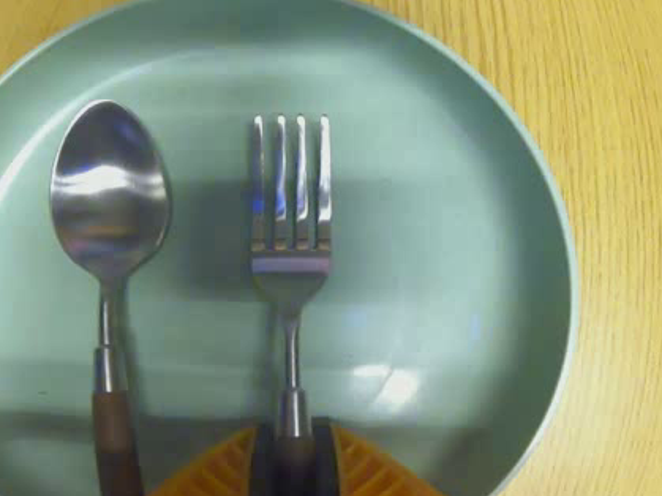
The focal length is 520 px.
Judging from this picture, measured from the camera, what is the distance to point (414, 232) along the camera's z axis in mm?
158

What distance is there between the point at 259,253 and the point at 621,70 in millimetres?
170

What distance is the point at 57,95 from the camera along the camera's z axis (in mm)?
153

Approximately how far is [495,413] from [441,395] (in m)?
0.02

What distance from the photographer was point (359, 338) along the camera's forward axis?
0.15 metres

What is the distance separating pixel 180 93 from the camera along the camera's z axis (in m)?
0.16

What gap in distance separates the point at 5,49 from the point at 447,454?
9.68 inches

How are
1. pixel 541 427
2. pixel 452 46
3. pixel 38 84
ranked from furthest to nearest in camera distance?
pixel 452 46 → pixel 38 84 → pixel 541 427

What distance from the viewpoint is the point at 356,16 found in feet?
0.48

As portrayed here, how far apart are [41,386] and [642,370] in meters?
0.21

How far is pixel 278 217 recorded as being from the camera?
15.3 centimetres

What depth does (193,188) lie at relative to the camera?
160 mm

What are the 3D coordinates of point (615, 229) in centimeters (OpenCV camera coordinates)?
(10.3, -0.7, 16.8)

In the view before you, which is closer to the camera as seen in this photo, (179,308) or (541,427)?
(541,427)

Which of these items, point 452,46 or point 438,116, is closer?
point 438,116

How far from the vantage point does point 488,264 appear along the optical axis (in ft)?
0.51

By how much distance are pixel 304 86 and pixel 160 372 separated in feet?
0.38

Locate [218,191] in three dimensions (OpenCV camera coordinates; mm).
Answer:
(-35, -20, 160)

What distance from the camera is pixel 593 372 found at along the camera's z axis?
0.520 feet

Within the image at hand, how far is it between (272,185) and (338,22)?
64 millimetres

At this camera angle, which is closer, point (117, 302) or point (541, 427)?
point (541, 427)

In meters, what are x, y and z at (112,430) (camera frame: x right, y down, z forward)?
(-0.062, 0.061, 0.131)

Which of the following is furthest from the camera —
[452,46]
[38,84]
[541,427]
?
[452,46]
